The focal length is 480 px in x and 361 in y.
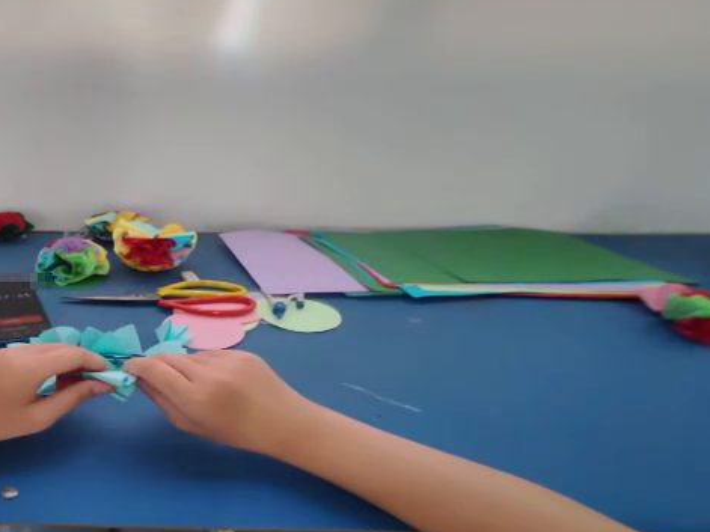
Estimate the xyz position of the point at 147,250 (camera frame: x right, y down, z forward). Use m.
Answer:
(-0.207, -0.039, 0.537)

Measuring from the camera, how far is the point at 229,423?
272 mm

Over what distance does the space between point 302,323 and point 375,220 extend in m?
0.401

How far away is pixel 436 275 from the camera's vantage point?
0.738m

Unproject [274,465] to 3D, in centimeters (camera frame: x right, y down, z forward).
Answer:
(-3.5, 16.5, 30.6)

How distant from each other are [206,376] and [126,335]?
0.503ft

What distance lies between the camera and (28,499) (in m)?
0.210

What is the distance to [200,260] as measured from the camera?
64.0cm

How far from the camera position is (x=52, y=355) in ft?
0.799

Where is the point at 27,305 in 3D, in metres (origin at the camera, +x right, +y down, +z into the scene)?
(-0.293, 0.033, 0.411)

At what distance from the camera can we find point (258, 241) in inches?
29.10

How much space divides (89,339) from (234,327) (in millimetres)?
160

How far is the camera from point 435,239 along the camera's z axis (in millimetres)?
894

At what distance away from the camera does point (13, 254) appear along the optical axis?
1.831ft

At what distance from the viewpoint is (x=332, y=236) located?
0.836 metres
